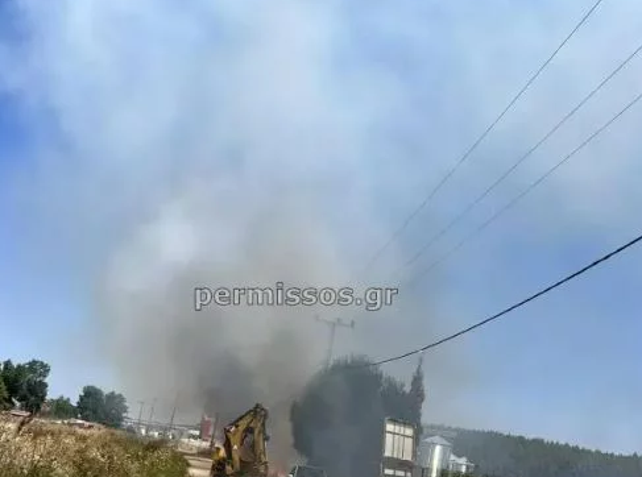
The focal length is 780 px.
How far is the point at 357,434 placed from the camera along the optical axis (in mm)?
51790

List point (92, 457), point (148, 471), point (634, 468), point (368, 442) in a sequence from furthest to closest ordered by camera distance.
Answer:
point (368, 442), point (634, 468), point (148, 471), point (92, 457)

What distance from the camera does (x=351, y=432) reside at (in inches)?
2044

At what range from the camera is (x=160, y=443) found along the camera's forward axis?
1662 inches

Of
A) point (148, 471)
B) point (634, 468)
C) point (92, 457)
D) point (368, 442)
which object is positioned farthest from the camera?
point (368, 442)

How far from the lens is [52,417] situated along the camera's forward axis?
4713 centimetres

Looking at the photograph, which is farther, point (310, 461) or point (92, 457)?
point (310, 461)

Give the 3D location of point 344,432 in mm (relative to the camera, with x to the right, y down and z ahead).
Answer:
(1563, 12864, 51902)

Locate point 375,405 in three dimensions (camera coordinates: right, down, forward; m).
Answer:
(3.75, 11.62, 54.67)

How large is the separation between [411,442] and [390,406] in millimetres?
20004

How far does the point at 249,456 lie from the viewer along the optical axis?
32956mm

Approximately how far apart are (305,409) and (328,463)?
5010 millimetres

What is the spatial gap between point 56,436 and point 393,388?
38.9 m

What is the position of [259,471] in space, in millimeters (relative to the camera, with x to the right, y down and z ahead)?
(-2600, 9776, 32936)

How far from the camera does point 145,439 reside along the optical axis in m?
44.9

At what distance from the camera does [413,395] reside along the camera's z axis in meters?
58.6

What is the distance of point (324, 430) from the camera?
173ft

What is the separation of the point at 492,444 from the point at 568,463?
6.55 m

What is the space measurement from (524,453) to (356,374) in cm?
1207

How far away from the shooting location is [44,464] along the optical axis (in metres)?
12.9

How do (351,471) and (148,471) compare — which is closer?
(148,471)

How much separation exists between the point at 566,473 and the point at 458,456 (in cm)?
619

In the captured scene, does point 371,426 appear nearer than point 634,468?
No
